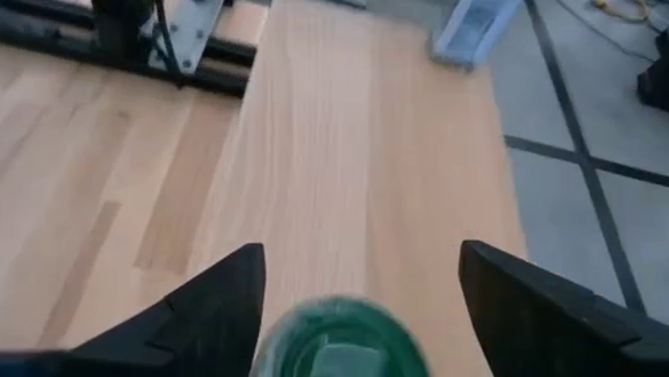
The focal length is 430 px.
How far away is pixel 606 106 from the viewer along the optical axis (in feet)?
6.963

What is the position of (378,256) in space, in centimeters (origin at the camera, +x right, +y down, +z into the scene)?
(2.5, 3.9, 25.2)

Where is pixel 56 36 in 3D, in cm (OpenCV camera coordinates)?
(-29.6, -16.2, 45.1)

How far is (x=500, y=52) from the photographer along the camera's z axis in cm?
215.7

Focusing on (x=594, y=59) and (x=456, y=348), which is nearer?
(x=456, y=348)

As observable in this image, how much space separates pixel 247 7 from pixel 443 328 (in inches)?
19.89

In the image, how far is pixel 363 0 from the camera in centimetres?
215.3

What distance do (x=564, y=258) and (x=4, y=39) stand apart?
1.609m

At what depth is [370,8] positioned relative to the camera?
212.6 cm

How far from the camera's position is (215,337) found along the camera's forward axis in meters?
0.072

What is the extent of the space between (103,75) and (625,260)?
1751mm

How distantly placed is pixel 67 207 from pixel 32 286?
0.072 metres

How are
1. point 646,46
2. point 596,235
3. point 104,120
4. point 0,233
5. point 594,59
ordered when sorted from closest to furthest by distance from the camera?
point 0,233, point 104,120, point 596,235, point 594,59, point 646,46

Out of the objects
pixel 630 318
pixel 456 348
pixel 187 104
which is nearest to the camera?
pixel 630 318

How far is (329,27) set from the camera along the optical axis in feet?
1.221

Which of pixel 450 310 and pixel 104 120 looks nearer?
pixel 450 310

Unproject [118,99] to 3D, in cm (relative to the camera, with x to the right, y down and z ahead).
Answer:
(-22.7, -9.3, 44.6)

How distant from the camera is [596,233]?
5.310ft

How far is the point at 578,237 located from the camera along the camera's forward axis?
1582mm

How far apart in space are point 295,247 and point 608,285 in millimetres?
1600

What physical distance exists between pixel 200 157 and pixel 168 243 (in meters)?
0.099

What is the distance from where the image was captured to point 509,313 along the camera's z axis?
83 millimetres

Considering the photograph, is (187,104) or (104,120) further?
(187,104)
